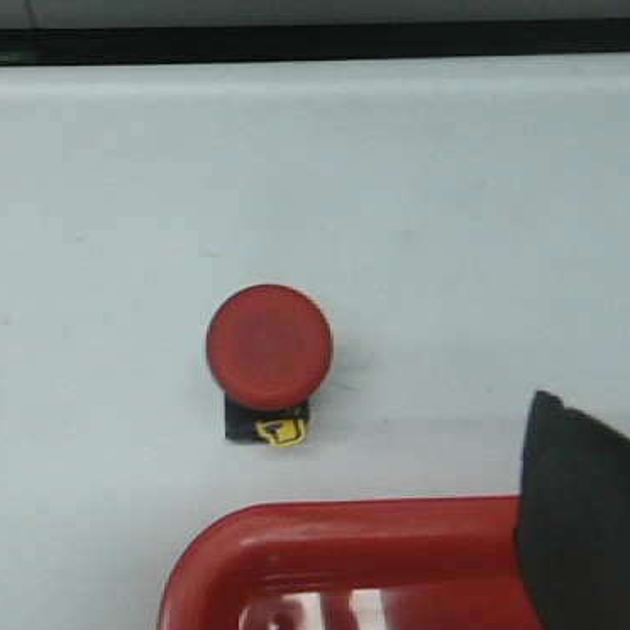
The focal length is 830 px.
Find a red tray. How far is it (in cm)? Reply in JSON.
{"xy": [207, 585], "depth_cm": 25.4}
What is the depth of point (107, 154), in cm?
33.9
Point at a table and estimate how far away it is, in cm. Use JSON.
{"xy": [38, 244], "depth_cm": 32.4}
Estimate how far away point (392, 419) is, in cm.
30.0
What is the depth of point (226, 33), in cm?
34.7
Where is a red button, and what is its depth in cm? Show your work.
Pixel: (271, 346)
Opposite edges: (207, 348), (332, 348)
Size in pixels = 332 - 207 = 125 px
Physical size: about 3.6 cm
Depth = focal length * physical size / size in pixels = 830 * 3.6 / 125 = 23.9 cm
